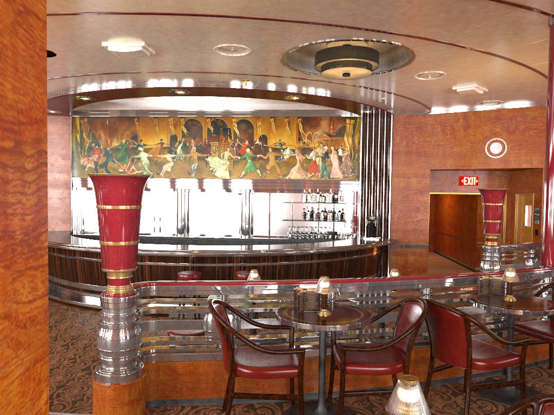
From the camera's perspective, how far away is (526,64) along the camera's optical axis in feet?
20.0

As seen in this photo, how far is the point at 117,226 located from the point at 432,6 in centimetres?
333

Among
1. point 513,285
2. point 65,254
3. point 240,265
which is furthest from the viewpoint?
point 65,254

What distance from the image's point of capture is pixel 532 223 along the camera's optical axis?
29.5 feet

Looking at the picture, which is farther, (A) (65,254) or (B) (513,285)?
(A) (65,254)

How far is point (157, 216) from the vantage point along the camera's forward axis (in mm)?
10656

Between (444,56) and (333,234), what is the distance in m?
4.84

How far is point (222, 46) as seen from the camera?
549 centimetres

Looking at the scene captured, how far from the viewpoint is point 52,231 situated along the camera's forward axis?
10.3m

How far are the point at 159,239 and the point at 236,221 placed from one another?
5.50 feet

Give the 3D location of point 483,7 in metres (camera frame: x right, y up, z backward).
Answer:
(1.85, 1.85, -4.28)

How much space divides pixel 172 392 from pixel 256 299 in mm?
876

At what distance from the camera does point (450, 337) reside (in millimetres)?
3161

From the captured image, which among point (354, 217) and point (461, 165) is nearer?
point (461, 165)

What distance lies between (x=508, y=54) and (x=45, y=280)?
602 centimetres

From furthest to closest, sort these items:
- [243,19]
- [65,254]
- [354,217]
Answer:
1. [354,217]
2. [65,254]
3. [243,19]

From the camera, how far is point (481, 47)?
5423 millimetres

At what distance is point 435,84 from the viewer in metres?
7.23

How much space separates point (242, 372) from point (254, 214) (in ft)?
25.0

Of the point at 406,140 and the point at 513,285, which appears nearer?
the point at 513,285

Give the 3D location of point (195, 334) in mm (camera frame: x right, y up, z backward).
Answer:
(-669, -987, -3940)

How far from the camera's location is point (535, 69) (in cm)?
631

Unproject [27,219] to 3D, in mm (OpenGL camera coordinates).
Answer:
(-487, -10, -938)
